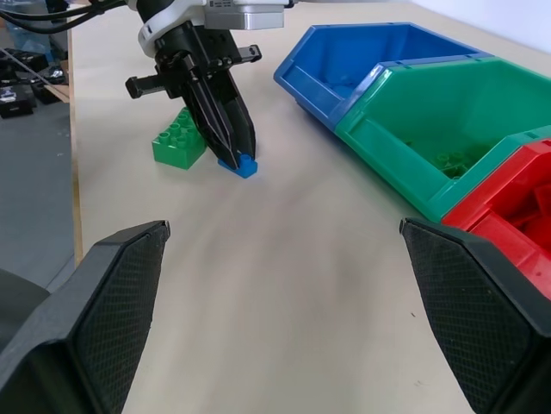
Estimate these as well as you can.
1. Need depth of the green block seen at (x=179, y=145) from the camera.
about 10.2 inches
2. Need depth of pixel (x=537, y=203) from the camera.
about 8.0 inches
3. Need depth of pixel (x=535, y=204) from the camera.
about 8.0 inches
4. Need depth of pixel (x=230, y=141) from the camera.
about 10.1 inches
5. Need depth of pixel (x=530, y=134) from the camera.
about 8.0 inches
